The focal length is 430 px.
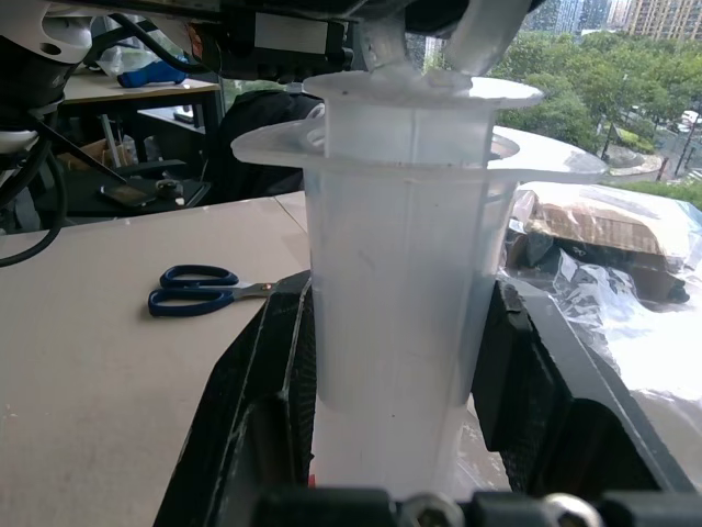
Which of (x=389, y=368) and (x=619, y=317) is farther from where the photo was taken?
(x=619, y=317)

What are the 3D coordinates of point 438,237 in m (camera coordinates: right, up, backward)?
(0.015, 0.004, -0.071)

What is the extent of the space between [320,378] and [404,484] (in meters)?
0.031

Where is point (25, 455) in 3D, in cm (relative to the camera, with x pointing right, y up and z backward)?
(-19.0, -11.3, -25.4)

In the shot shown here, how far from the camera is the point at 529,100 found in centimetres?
7.3

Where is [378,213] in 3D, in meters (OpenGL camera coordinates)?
(0.005, 0.008, -0.070)

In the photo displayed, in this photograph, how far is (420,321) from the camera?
7.7 cm

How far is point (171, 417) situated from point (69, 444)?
0.198 feet

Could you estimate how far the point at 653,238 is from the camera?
297mm

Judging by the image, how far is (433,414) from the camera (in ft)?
0.287

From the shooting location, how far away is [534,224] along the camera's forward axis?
0.335m

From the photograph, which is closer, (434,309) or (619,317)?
(434,309)

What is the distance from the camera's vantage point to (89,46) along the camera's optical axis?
0.196 meters

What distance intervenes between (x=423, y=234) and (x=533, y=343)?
2.4 cm

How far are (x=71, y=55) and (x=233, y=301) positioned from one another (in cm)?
22.2

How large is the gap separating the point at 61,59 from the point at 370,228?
0.642 feet

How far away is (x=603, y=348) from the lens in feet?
0.855

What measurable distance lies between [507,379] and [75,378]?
328 millimetres

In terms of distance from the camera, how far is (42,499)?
23.0 cm

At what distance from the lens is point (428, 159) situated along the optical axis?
0.069m
